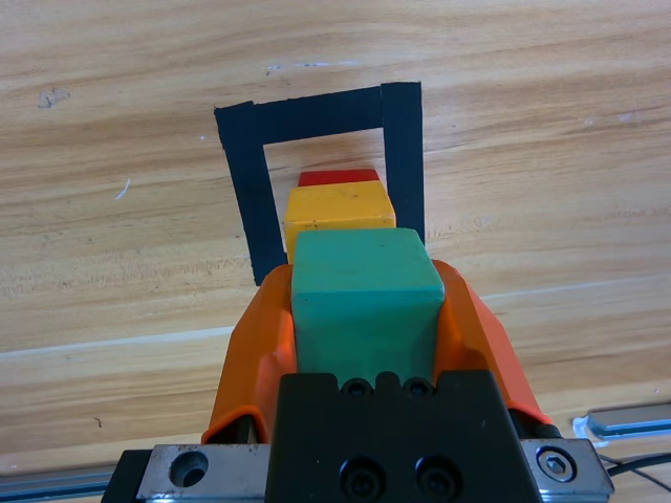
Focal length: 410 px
Operator: Which of the green cube seen at (366, 298) and the point at (151, 160) is at the greater distance from the camera?
Robot: The point at (151, 160).
Operator: The point at (364, 450) is how far from the camera? Round it.
Robot: 0.07 meters.
Operator: What's the depth of the point at (476, 233) in this frame? Round it.
Robot: 0.24 meters.
Operator: Along the viewing direction, how far away is the point at (147, 269)? Round it.
Robot: 0.24 meters.
Operator: is the point at (635, 21) closer than 0.09 meters to the camera
Yes or no?
Robot: No.
Operator: What's the depth to the point at (371, 19)? Round it.
Robot: 0.19 meters.
Operator: How far does the camera sit from the point at (579, 106)? Round it.
Robot: 0.21 meters.
